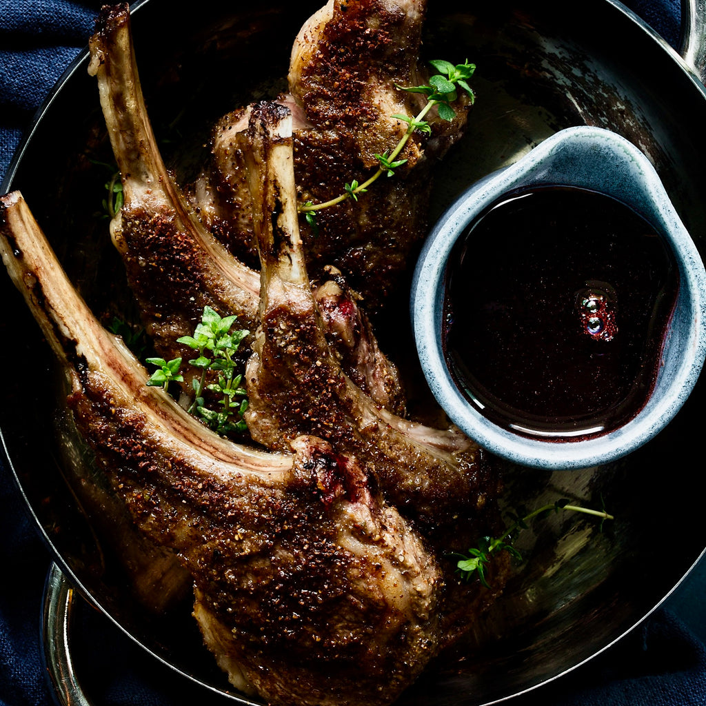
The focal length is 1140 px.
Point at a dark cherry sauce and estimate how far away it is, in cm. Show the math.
Pixel: (558, 311)
Endpoints: (541, 436), (573, 188)
Size in the image = √((573 - 541)² + (436 - 188)²) = 250 px
Physical size ≈ 7.4 cm
Depth = focal length × physical size / size in the image = 1140 × 7.4 / 250 = 33.7 cm
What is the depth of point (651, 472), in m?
0.379
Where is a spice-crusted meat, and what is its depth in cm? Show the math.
Pixel: (320, 378)
Endpoints: (253, 110), (447, 545)
Size in the image = √((447 - 253)² + (545 - 110)²) = 476 px
Physical size ≈ 13.6 cm
Depth = focal length × physical size / size in the image = 1140 × 13.6 / 476 = 32.6 cm
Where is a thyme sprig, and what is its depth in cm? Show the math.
Pixel: (389, 159)
Endpoints: (313, 227), (471, 63)
Size in the image = √((471 - 313)² + (227 - 63)²) = 228 px
Physical size ≈ 6.7 cm
Depth = focal length × physical size / size in the image = 1140 × 6.7 / 228 = 33.5 cm
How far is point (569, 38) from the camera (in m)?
0.368
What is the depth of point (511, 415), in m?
0.337
